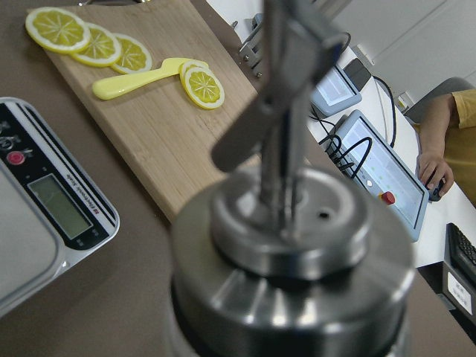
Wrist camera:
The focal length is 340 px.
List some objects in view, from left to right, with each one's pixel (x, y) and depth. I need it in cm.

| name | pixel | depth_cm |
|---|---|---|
| digital kitchen scale | [53, 216] | 26.5 |
| lemon slice | [60, 30] | 34.1 |
| lemon slice | [103, 49] | 36.0 |
| yellow plastic knife | [110, 88] | 34.3 |
| lemon slice | [134, 57] | 38.7 |
| wooden cutting board | [166, 140] | 36.7 |
| lemon slice | [191, 63] | 42.8 |
| lemon slice | [201, 85] | 42.2 |
| stainless steel dispenser | [281, 256] | 10.6 |
| gray chair | [416, 113] | 135.0 |
| black keyboard | [462, 253] | 87.2 |

